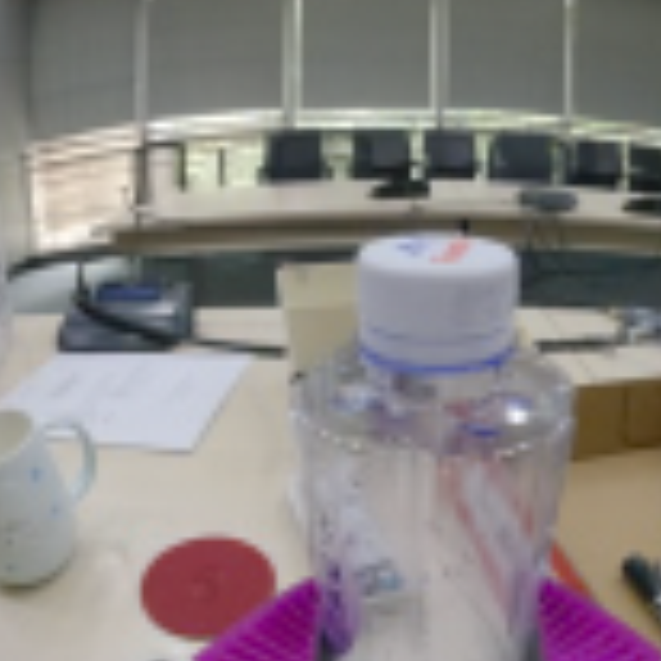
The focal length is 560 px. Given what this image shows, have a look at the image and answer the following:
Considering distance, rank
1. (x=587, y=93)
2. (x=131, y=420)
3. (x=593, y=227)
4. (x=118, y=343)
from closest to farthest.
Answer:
(x=131, y=420) → (x=118, y=343) → (x=593, y=227) → (x=587, y=93)

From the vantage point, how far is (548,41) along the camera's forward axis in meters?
4.720

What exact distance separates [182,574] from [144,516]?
76 mm

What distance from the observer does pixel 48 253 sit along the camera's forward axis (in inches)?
197.70

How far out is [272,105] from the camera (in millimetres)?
4884

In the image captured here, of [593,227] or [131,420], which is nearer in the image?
[131,420]

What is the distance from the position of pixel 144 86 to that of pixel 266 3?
1.343m

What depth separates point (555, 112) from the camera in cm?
498.3

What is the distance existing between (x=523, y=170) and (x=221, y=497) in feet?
15.611

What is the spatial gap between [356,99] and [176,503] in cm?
504.9

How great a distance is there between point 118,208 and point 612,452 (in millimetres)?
5323

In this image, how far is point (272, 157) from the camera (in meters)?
4.650

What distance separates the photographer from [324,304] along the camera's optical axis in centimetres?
53.2

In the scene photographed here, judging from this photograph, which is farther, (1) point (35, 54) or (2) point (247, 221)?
(1) point (35, 54)

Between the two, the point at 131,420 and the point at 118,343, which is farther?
the point at 118,343

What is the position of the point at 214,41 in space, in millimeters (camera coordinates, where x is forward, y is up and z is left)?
(4616, 2645, 1169)

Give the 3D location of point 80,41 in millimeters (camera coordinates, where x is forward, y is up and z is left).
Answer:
(4444, 2750, 2536)

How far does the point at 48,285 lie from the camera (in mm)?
4326

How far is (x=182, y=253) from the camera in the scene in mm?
1915

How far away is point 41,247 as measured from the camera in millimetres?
5064

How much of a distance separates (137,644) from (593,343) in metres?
0.610

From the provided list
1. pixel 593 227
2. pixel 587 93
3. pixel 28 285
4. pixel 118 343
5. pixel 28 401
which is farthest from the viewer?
pixel 587 93

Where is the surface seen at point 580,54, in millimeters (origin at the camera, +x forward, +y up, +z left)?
(4747, 2846, -2374)
